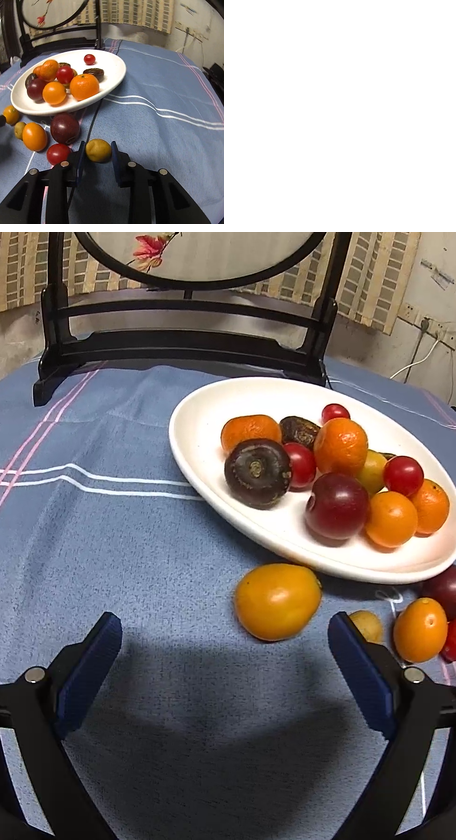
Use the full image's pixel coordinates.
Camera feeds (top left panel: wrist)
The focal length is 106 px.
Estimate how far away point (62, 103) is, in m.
0.169
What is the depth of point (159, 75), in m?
0.234
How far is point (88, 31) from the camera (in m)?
0.776
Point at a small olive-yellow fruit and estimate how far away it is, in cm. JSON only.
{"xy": [19, 130], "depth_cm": 12.8}
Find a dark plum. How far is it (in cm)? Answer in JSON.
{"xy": [64, 128], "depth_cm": 11.4}
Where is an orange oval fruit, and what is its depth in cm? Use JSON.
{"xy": [34, 136], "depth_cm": 10.9}
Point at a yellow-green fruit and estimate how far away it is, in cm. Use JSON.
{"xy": [98, 150], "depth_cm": 10.7}
